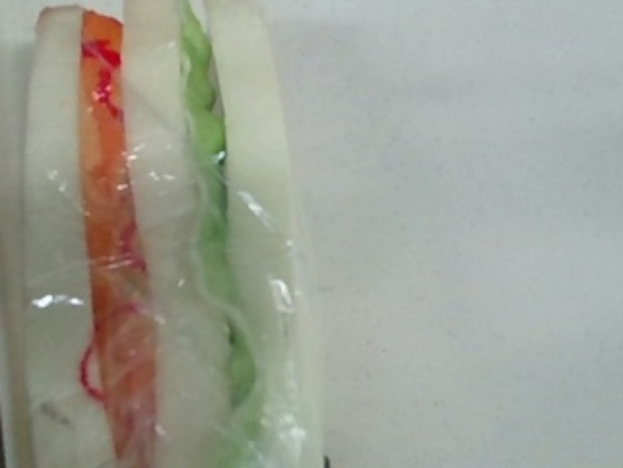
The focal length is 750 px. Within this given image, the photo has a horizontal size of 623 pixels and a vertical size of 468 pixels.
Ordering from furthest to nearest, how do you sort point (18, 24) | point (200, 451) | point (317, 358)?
1. point (317, 358)
2. point (18, 24)
3. point (200, 451)

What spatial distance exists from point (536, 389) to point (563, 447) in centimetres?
2.0

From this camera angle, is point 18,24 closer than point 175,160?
No

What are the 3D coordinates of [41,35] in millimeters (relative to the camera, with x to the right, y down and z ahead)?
(-47, -34, 128)

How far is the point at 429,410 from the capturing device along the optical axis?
0.22 metres

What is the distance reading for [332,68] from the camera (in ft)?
0.67

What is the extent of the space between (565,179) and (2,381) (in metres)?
0.17

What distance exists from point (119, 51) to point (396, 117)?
0.10m

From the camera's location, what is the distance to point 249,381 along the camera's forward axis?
4.28 inches

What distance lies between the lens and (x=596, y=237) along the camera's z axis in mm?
223

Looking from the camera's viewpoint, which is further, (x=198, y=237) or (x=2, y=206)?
(x=2, y=206)

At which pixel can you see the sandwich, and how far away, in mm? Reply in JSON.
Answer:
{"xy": [165, 301], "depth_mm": 110}

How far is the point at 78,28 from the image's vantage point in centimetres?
12.8

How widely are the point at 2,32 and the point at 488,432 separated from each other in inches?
6.83

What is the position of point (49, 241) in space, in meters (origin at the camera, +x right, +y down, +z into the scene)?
(-0.039, 0.001, 0.111)

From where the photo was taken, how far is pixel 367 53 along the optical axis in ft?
0.68

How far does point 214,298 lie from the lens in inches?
4.36

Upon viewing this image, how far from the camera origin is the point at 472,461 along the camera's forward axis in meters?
0.22
